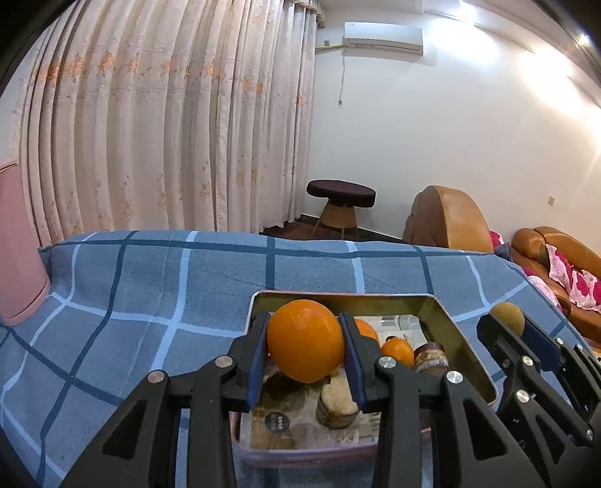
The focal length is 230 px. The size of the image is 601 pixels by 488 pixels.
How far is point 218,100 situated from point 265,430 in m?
1.49

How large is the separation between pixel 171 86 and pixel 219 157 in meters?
0.55

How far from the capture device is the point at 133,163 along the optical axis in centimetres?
80.0

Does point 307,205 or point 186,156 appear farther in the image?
point 307,205

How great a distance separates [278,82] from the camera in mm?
1502

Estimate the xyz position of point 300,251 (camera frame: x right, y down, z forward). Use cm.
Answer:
(-0.2, -0.8, 28.0)

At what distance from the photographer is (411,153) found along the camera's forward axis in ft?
6.40

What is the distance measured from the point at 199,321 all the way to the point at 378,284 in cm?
21.0

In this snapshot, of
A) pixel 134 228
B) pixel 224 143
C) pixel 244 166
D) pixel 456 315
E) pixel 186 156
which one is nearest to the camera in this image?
pixel 456 315

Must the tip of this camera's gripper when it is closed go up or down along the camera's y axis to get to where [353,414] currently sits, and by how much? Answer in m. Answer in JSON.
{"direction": "down", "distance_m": 0.073}

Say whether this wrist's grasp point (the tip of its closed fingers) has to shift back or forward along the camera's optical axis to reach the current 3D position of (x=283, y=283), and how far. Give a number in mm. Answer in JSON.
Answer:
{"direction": "forward", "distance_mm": 127}

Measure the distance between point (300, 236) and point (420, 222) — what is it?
113.6 centimetres

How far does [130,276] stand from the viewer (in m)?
0.23

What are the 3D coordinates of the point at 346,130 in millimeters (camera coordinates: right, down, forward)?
(458, -1326, 2099)

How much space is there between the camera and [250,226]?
1896mm

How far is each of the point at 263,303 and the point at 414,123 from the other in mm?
2375

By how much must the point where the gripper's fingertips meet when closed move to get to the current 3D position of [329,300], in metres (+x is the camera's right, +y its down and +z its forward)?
(0.027, 0.006, 0.094)

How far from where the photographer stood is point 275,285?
25.6cm

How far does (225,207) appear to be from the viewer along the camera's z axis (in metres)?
1.44

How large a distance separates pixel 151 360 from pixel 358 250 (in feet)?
0.88

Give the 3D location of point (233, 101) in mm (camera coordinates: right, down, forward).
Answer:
(-436, -991, 1164)

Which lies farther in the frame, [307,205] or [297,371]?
[307,205]

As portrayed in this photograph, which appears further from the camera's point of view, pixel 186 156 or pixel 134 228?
pixel 186 156

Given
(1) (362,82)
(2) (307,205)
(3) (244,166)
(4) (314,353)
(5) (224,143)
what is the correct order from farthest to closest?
(2) (307,205)
(1) (362,82)
(3) (244,166)
(5) (224,143)
(4) (314,353)

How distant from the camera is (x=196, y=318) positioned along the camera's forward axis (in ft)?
0.74

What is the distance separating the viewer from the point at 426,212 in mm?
1355

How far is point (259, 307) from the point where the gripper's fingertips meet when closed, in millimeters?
99
